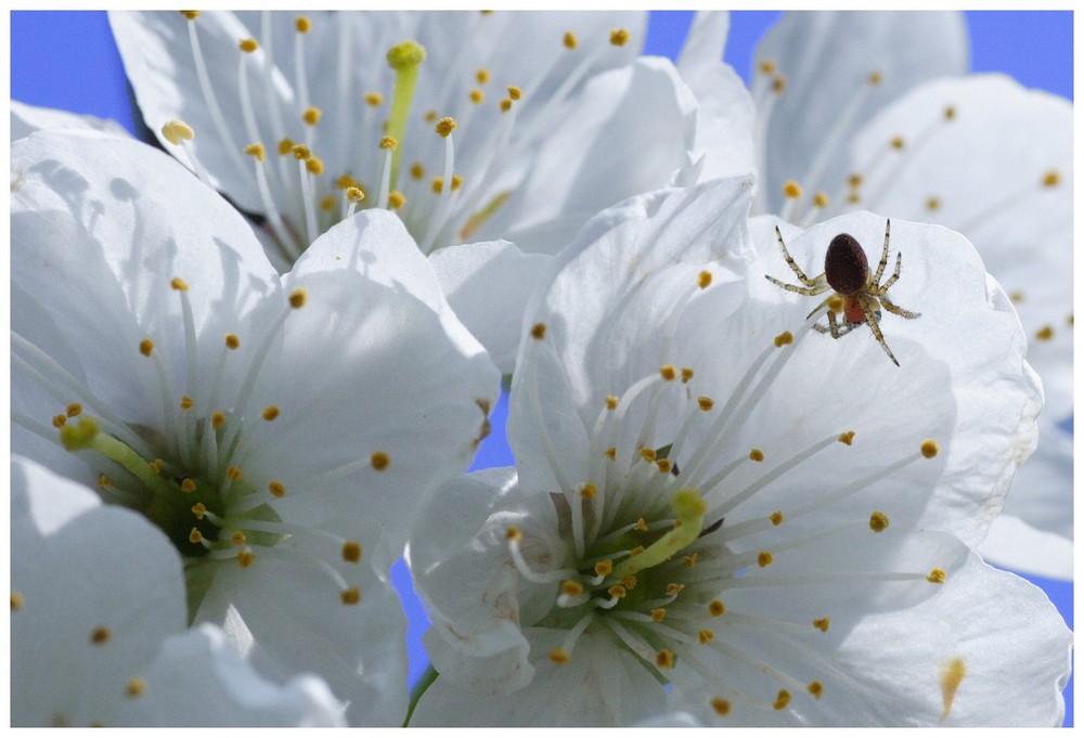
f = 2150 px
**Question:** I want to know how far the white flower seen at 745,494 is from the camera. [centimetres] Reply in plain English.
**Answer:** That's 10.1 centimeters.

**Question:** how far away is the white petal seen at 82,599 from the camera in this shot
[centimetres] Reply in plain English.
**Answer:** I'd estimate 8.7 centimeters.

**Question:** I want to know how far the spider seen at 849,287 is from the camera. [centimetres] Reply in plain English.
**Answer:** Approximately 9.6 centimeters.

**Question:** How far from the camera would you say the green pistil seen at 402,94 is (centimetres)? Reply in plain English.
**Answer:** 11.7 centimeters, roughly.

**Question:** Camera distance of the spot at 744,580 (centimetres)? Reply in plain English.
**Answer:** 10.0 centimeters or so.

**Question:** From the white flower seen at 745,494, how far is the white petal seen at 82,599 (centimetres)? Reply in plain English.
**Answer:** About 3.1 centimeters, straight-line.

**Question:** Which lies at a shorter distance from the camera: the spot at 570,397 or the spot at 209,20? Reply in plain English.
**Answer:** The spot at 570,397 is in front.

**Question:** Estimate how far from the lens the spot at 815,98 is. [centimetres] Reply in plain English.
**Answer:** Close to 13.8 centimeters.

